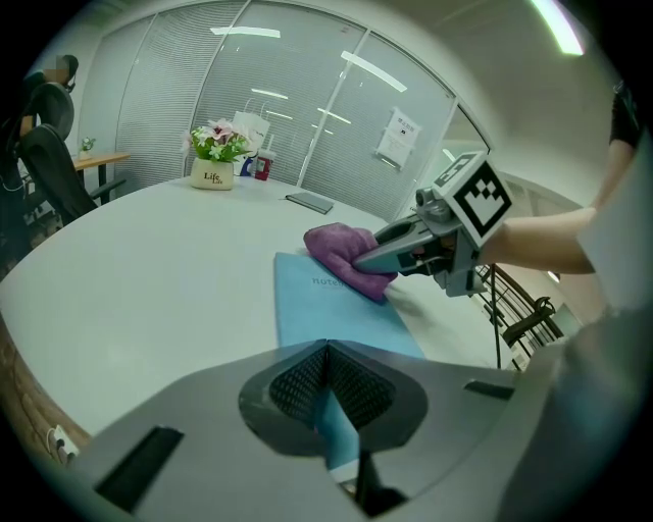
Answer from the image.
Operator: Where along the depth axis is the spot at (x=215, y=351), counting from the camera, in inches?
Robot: Around 3.4 in
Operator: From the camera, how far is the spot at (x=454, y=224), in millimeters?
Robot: Around 118 mm
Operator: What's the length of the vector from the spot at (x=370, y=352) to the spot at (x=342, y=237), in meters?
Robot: Around 0.147 m
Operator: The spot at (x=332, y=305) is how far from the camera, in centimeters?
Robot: Around 15.8 cm
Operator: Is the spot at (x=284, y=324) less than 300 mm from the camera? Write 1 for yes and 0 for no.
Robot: 1
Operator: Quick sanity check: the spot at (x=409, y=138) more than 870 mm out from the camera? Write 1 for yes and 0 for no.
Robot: 1
